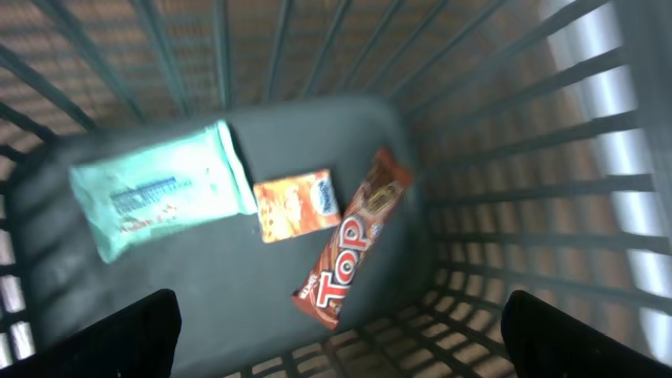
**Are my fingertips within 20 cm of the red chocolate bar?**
No.

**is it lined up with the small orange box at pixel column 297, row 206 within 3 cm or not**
No.

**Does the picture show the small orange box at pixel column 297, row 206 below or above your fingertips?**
Above.

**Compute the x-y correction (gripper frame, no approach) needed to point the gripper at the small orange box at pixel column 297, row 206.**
Left: 3.7 cm, down: 7.8 cm.

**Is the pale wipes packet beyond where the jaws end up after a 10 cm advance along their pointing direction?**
Yes.

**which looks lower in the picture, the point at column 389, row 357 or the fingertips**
The point at column 389, row 357.

